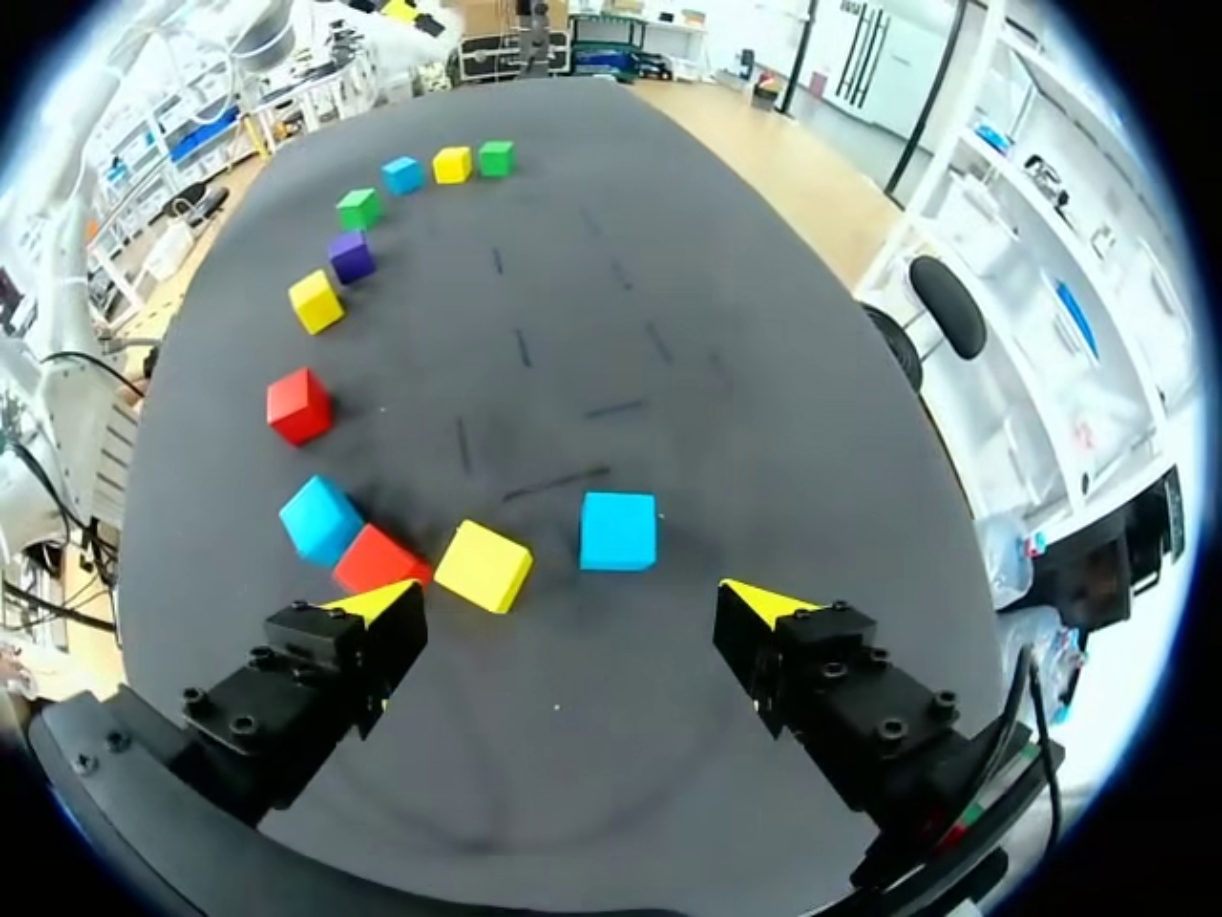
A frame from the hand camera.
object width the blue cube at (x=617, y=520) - 3.1 cm
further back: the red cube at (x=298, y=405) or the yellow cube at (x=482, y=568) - the red cube
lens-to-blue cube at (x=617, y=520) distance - 16.7 cm
